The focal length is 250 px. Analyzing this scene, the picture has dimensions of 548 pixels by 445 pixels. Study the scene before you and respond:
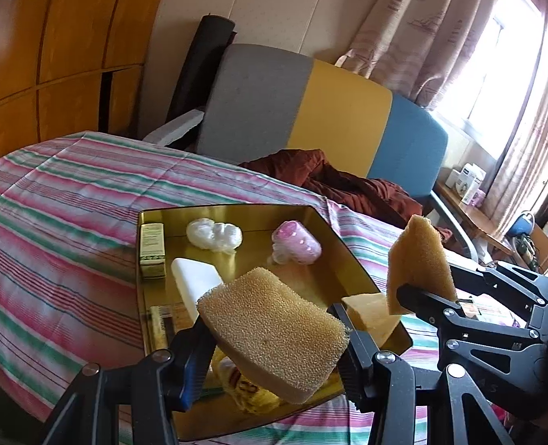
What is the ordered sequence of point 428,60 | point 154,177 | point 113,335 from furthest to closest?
point 428,60 > point 154,177 > point 113,335

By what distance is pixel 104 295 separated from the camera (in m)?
0.234

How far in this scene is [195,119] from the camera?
0.891 metres

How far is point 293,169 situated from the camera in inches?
26.01

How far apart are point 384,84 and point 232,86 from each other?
0.735 meters

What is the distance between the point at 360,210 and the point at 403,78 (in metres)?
0.853

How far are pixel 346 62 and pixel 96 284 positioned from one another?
1.308m

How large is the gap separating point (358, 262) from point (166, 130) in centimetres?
69.7

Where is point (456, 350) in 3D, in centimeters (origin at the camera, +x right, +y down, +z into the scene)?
(9.3, 6.2, 8.8)

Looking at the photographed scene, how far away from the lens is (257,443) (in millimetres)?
158

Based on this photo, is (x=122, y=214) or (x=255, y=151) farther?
(x=255, y=151)

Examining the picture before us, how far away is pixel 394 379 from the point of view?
0.190ft

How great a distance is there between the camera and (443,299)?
132 millimetres

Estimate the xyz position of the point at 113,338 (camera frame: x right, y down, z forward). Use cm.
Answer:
(-16.7, 11.7, 19.9)

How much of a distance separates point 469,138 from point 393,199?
1.136 metres

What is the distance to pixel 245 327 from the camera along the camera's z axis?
8.2cm

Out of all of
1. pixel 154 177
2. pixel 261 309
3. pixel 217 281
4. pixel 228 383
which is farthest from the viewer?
pixel 154 177

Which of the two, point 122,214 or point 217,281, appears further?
point 122,214

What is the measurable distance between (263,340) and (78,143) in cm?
70.9

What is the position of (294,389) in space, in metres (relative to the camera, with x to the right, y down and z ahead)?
(0.007, 0.053, 0.067)

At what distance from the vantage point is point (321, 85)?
0.918 meters

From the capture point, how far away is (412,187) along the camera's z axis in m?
1.058

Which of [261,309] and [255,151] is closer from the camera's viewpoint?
[261,309]
